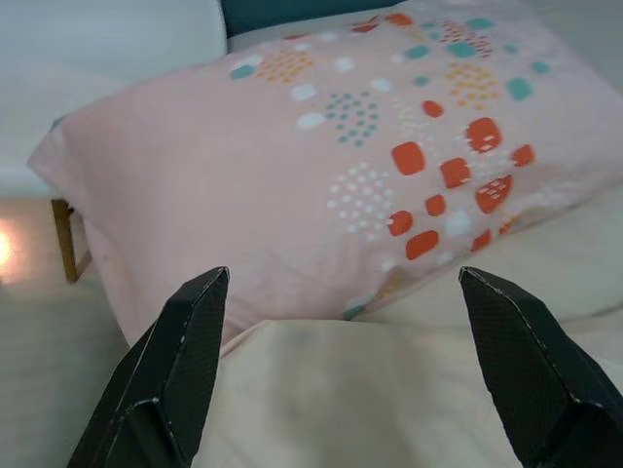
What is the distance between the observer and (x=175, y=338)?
0.078 meters

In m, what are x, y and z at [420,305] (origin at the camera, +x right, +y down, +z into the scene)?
(0.114, 0.080, 0.420)

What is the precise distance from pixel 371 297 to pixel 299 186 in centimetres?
12.7

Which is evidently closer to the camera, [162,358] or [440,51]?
[162,358]

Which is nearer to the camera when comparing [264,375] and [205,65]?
[264,375]

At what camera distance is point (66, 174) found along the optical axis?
47.3 centimetres

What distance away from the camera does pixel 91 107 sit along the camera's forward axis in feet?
1.439

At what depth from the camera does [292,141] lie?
0.356 metres

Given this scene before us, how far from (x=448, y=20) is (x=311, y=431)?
45.6cm

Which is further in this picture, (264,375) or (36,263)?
(36,263)

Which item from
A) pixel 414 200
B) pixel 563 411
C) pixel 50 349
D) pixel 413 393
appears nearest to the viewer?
pixel 563 411

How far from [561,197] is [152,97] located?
44.9 cm

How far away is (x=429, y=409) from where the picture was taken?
0.881 ft

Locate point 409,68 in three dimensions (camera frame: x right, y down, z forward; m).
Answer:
(0.098, -0.161, 0.400)

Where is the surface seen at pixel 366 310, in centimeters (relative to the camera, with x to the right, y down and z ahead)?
(5.4, 8.0, 39.4)

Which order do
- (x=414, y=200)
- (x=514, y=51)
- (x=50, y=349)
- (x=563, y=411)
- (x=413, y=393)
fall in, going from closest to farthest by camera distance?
(x=563, y=411) < (x=413, y=393) < (x=414, y=200) < (x=514, y=51) < (x=50, y=349)

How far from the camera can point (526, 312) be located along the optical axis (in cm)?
8.5

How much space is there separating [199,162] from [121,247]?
109 millimetres

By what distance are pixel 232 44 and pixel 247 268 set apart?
60.3 cm

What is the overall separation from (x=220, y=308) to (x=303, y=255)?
22.8 centimetres

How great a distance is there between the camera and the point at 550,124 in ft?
1.329

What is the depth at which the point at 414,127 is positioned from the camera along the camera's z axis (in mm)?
370

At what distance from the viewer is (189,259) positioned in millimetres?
327
